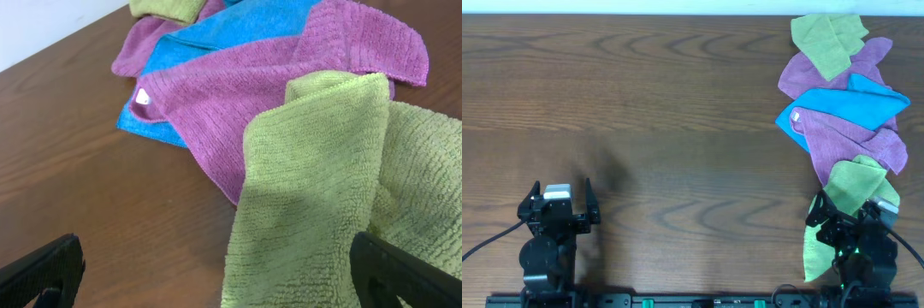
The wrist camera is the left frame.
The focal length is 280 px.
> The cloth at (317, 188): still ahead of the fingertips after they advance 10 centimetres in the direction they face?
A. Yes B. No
B. No
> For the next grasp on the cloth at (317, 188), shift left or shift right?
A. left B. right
B. right
